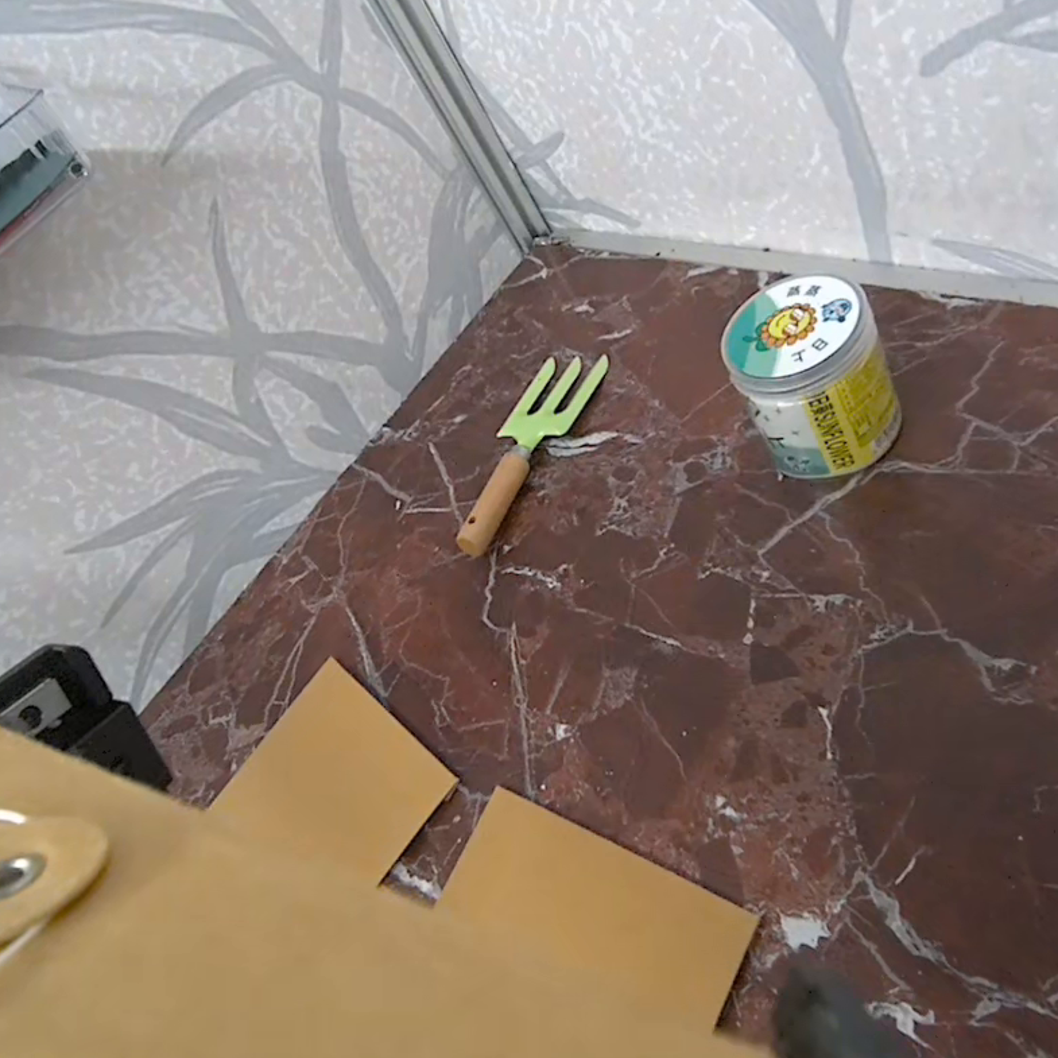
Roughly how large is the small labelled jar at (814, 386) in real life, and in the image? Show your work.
Real size ~ 11.4 cm
Edges: (779, 280), (844, 474)
Apparent size = sqrt((844 - 779)**2 + (474 - 280)**2) = 205 px
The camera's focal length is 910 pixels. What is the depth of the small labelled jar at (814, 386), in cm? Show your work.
Distance from the camera = focal length * real size / apparent size = 910 * 11.4 / 205 = 50.6 cm
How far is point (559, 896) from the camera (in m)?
0.475
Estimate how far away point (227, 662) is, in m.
0.747
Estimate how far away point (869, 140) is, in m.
0.601
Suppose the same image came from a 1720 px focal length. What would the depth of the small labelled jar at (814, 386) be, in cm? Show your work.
Distance from the camera = focal length * real size / apparent size = 1720 * 11.4 / 205 = 95.6 cm
